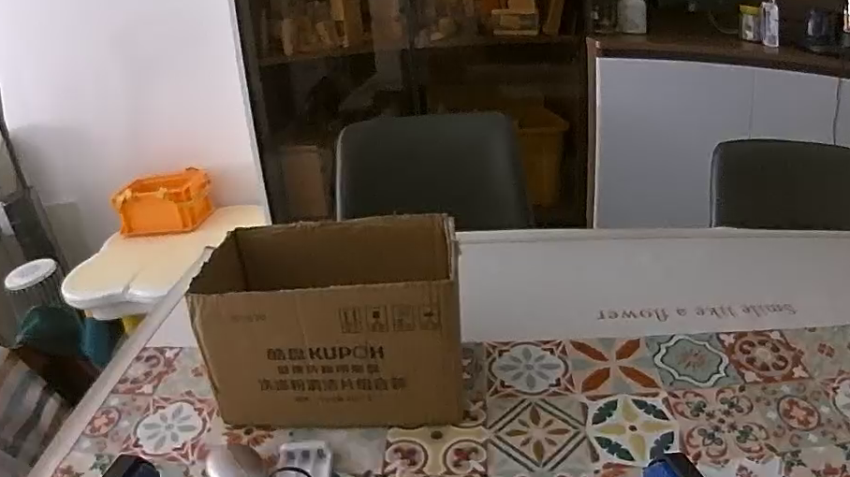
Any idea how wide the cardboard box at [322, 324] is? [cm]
22.8
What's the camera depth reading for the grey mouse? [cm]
46.2
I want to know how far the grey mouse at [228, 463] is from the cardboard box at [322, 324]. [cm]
14.5
